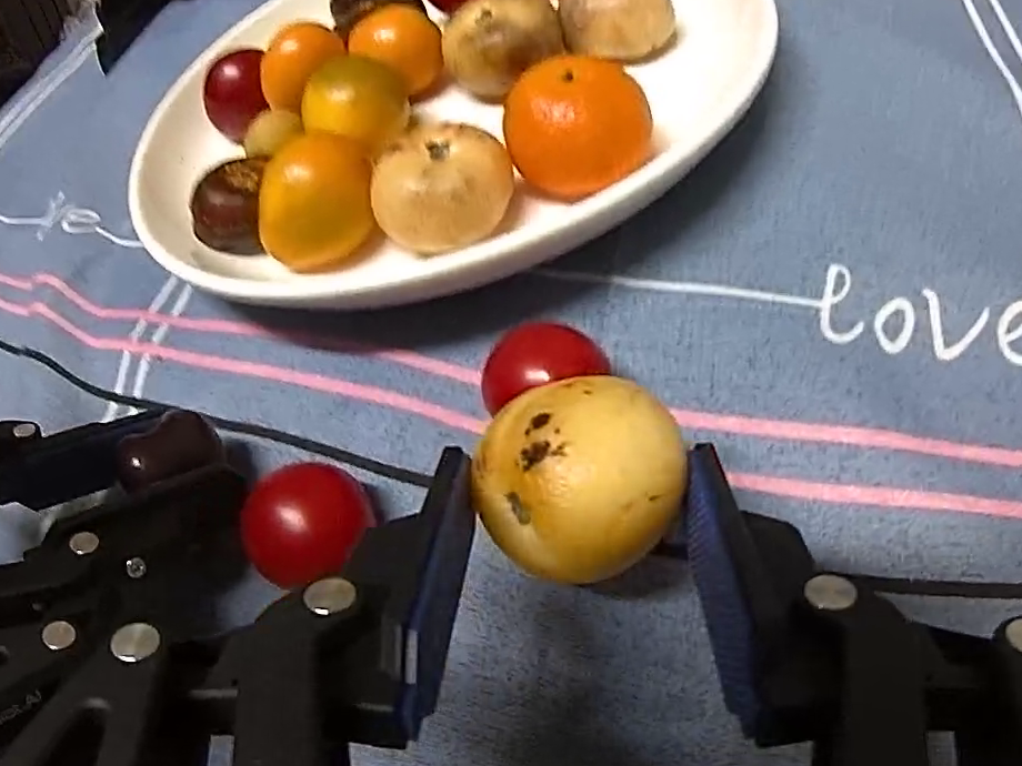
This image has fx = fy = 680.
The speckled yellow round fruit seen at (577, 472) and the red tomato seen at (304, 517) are 2.8 in apart.
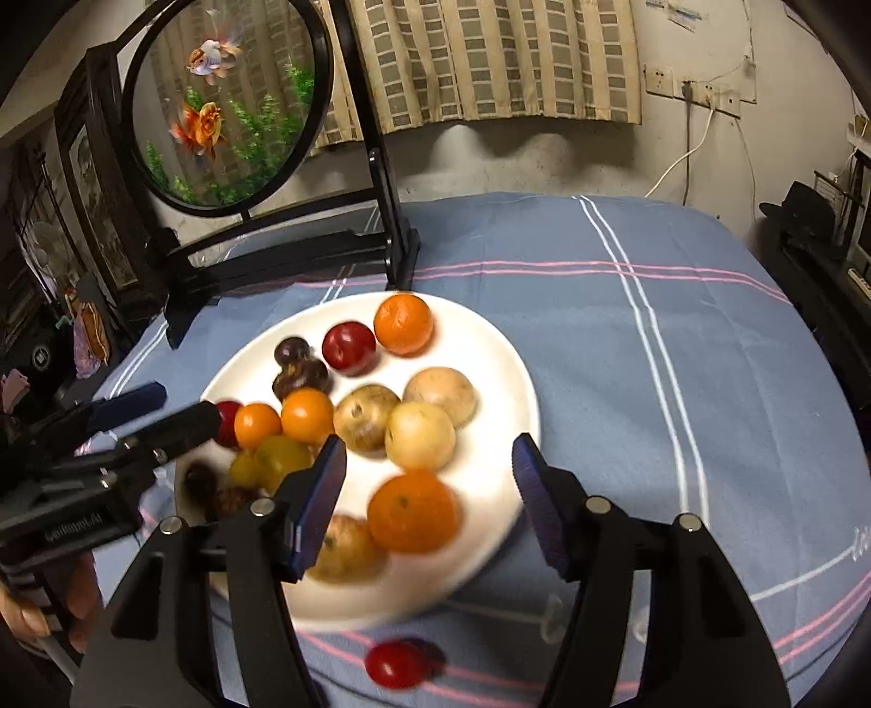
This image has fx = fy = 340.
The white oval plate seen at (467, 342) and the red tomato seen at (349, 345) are 3.3 in apart.
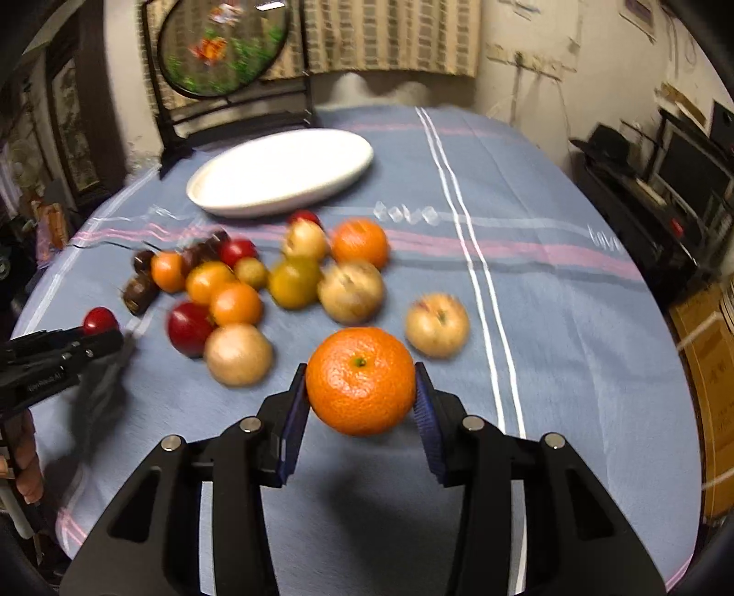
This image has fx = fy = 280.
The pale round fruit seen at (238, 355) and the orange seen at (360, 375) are 3.6 in apart.
